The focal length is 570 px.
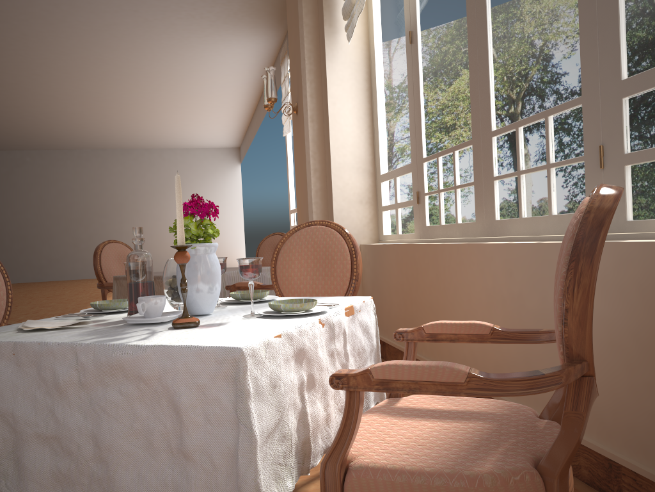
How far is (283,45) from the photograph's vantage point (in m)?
8.97

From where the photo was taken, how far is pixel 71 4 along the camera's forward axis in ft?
23.7

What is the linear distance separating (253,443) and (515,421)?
0.62 meters

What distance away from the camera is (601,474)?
180cm

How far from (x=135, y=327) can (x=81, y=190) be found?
17.9 m

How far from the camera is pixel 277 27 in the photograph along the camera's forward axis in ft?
27.4

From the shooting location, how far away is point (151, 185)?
1799 centimetres

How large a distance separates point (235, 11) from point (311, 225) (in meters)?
6.34

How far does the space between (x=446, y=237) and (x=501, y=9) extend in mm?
1200

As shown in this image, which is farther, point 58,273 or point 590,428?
point 58,273

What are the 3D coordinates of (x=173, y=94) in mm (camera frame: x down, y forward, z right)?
(-3271, 11730, -3181)

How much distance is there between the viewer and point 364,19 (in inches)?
171

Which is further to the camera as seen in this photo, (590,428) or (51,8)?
(51,8)

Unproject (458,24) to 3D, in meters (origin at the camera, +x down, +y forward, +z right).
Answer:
(-1.18, 2.93, 0.68)

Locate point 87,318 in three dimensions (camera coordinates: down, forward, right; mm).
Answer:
(169, 1470, -622)

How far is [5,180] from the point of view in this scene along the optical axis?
672 inches

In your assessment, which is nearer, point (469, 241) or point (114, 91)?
point (469, 241)

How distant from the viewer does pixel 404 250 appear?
3425 mm

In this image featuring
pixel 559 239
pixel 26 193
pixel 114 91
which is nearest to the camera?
pixel 559 239

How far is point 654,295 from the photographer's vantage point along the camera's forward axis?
155cm

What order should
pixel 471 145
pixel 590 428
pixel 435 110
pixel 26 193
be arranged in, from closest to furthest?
pixel 590 428
pixel 471 145
pixel 435 110
pixel 26 193

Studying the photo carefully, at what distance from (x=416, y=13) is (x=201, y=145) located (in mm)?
15146

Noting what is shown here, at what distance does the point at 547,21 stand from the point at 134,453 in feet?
6.90
